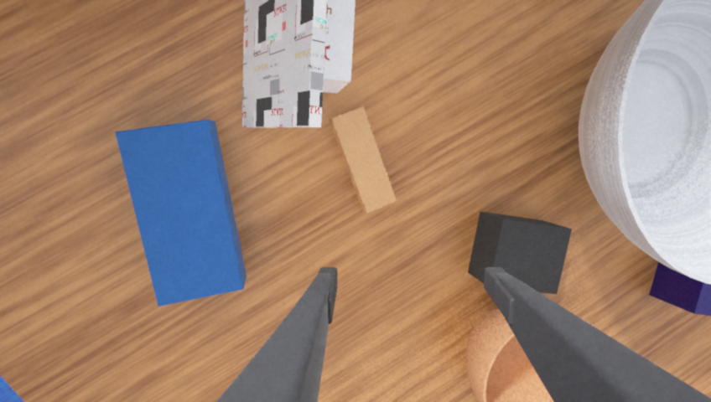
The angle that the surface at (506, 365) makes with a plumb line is 90 deg.
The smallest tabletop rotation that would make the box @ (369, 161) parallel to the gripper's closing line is 70 deg.
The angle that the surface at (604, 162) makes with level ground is 80 deg.
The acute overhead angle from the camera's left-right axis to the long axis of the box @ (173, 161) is 82 deg.
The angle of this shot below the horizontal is 76 deg.
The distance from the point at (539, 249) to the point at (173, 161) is 31.8 cm.
